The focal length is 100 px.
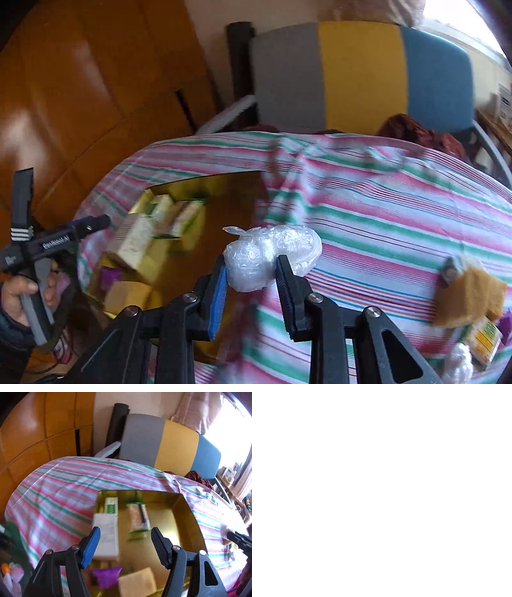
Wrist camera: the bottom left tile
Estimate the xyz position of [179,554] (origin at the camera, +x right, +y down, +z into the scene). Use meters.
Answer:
(0.046, 0.043, 0.063)

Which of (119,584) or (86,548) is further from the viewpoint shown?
(119,584)

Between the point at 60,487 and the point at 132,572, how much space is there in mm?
387

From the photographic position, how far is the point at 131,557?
0.665 feet

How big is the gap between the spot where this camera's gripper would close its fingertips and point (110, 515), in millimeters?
88

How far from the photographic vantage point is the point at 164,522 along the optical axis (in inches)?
10.79

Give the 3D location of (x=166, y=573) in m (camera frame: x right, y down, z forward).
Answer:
(0.102, 0.176, 0.173)

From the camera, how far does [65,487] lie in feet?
1.09

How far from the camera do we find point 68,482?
1.151 feet

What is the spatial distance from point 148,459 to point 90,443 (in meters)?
0.81

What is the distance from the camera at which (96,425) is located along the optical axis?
955 millimetres

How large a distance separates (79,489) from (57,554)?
30.5 cm

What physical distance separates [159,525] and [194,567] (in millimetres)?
216

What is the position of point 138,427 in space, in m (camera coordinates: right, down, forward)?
(0.121, -0.725, 0.718)

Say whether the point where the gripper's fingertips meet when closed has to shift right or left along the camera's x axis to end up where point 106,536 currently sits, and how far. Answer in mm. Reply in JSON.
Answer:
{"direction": "left", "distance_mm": 37}

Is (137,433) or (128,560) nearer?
(128,560)

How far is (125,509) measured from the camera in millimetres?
293

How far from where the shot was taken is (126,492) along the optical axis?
0.28 metres

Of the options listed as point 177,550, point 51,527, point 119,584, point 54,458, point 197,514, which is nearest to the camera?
point 177,550

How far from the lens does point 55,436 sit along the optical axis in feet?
1.72

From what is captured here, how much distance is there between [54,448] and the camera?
0.58m

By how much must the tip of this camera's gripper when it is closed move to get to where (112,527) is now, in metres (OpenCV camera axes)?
(-0.026, 0.017, 0.062)

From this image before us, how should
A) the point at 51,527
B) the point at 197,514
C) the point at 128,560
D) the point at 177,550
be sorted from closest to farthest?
the point at 177,550, the point at 128,560, the point at 51,527, the point at 197,514

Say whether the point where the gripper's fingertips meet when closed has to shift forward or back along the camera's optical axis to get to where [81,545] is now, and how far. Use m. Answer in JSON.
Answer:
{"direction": "back", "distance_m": 0.052}

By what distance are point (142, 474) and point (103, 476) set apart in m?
0.18

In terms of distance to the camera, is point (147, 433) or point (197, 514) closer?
point (197, 514)

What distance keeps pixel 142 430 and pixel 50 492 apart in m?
0.90
